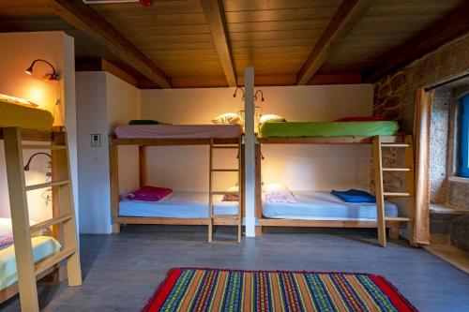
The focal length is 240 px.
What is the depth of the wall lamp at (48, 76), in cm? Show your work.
Endpoints: (25, 69), (59, 78)
Real size ≈ 34.5 cm
Size in pixels = √((59 - 25)² + (78 - 69)²) = 35 px
Depth = focal length × real size / size in pixels = 240 × 34.5 / 35 = 236.6 cm
